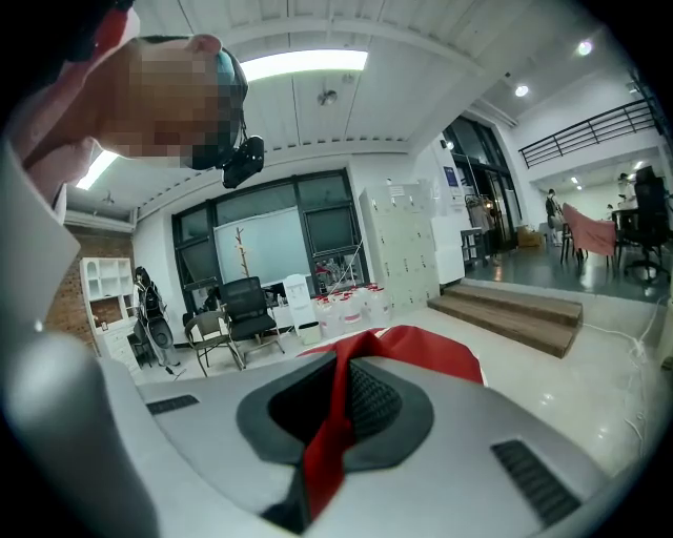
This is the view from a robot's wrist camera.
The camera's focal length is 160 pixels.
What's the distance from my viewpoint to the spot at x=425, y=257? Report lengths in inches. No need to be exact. That's 83 inches.
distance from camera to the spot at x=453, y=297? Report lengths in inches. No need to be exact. It's roughly 77 inches from the lens.
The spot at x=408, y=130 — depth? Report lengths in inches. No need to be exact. Roughly 80 inches from the viewpoint.
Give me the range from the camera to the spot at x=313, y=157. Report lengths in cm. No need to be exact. It's 220 centimeters away.
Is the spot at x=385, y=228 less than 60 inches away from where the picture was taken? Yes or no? no
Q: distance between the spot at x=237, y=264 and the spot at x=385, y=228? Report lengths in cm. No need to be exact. The distance is about 251 centimeters.
